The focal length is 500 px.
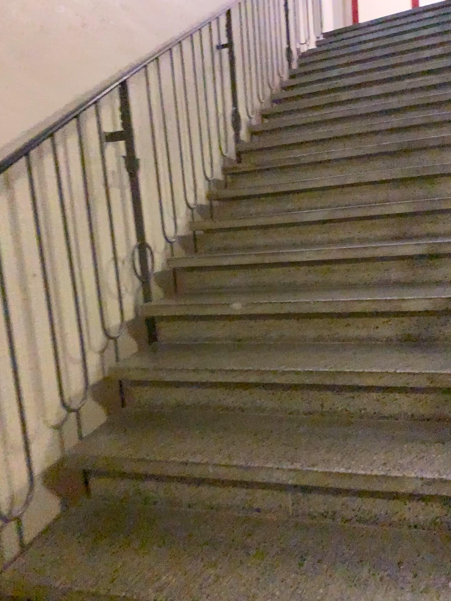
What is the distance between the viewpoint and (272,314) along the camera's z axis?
6.42 feet

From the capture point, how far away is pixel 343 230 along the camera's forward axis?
7.36 feet

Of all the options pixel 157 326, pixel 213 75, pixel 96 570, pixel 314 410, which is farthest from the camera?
pixel 213 75

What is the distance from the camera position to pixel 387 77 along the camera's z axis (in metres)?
3.83

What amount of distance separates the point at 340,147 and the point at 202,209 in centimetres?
93

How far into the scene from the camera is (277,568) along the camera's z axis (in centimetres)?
114

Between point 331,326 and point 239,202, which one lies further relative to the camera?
point 239,202

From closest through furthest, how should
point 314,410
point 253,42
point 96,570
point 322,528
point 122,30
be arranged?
point 96,570 < point 322,528 < point 314,410 < point 122,30 < point 253,42

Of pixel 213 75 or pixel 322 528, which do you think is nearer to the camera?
pixel 322 528

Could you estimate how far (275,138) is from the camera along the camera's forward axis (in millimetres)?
3430

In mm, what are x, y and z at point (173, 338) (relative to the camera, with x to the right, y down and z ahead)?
(-203, 177, 2002)

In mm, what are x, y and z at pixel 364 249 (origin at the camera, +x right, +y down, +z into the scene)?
(578, -187, 2072)

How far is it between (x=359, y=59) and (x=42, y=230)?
12.3 ft

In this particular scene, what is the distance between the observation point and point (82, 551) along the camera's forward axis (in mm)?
1261

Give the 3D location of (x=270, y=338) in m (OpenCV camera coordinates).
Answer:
(0.17, 0.17, 1.88)

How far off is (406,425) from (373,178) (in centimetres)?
152

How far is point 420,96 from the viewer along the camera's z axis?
336 centimetres

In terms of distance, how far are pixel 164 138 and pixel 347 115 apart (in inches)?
58.9

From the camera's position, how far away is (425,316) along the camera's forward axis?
1.77m

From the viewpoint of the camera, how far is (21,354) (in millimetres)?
1551

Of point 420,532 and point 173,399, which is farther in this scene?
point 173,399

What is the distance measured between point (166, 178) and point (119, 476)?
5.13 feet

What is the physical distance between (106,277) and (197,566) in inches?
47.1
